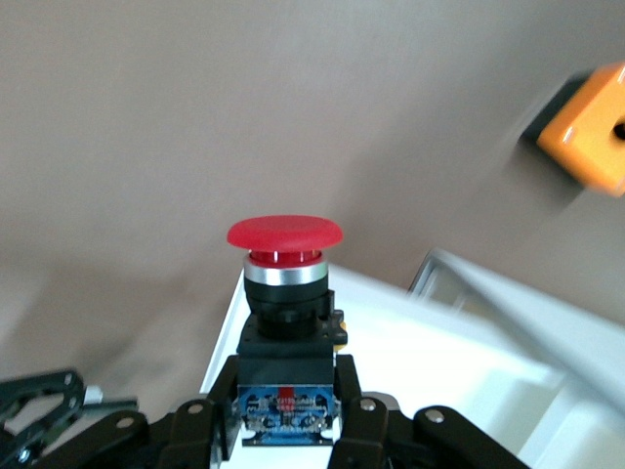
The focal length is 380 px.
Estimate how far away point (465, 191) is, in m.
0.380
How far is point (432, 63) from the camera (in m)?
0.348
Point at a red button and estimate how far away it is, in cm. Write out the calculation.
Pixel: (284, 233)
Opposite edges: (228, 240), (340, 240)
Apparent size = 340 - 228 = 112 px
Physical size ≈ 3.9 cm
Distance = focal length × physical size / apparent size = 380 × 3.9 / 112 = 13.2 cm
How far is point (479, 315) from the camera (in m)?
0.302
